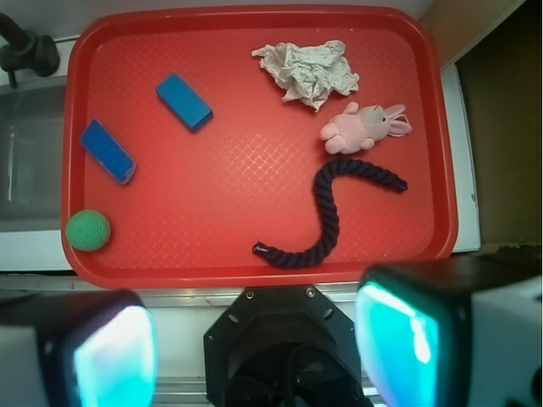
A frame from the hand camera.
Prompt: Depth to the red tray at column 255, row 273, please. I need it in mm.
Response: 280 millimetres, roughly.

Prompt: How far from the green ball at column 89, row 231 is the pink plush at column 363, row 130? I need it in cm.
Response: Somewhere around 28.5 centimetres.

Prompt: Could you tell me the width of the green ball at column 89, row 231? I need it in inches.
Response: 1.7 inches

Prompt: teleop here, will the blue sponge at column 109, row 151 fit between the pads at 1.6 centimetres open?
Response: no

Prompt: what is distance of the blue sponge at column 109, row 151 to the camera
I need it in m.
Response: It's about 0.280 metres away.

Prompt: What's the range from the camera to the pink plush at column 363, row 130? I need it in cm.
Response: 27.0 centimetres or so.

